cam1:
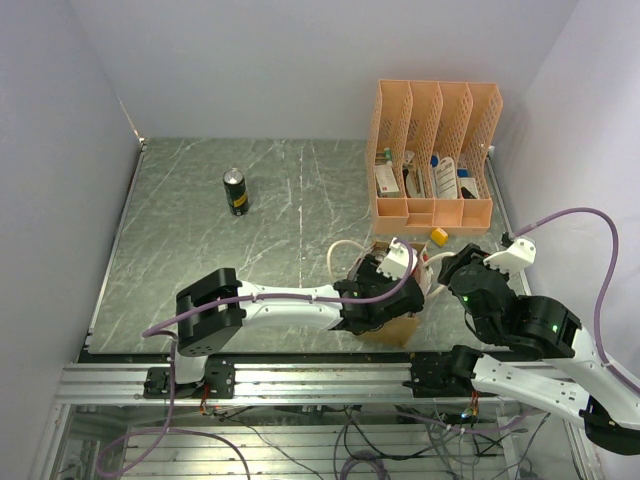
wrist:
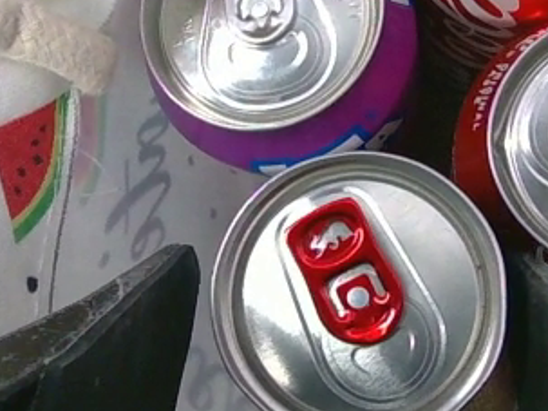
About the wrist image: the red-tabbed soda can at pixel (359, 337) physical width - 5.1 centimeters
